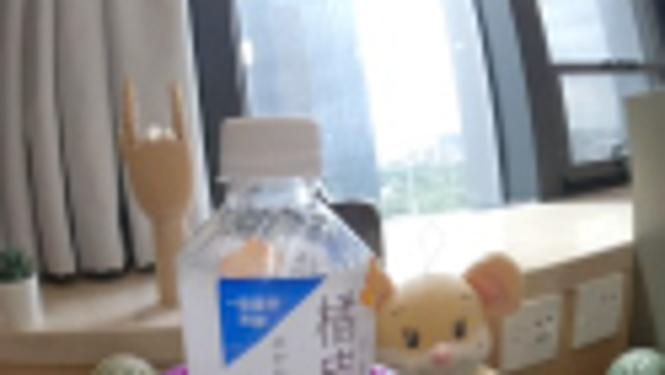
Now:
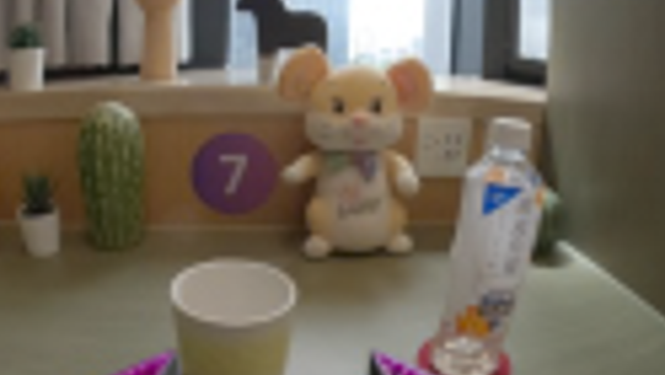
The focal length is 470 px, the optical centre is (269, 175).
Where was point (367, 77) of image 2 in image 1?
[443, 293]
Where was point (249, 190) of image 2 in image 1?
out of view
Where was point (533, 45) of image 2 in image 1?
[586, 147]
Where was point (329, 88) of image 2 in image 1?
[398, 316]
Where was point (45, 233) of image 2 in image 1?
out of view
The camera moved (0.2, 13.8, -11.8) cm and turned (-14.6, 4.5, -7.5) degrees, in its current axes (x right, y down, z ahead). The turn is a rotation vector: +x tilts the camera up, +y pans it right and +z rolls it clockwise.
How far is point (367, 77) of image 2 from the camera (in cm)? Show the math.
In image 1: (443, 293)
Lens distortion: too large to triangulate
Depth by eye ≈ 55.1 cm
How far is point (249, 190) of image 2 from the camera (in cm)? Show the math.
In image 1: out of view, so can't triangulate
Depth by eye ≈ 65.8 cm
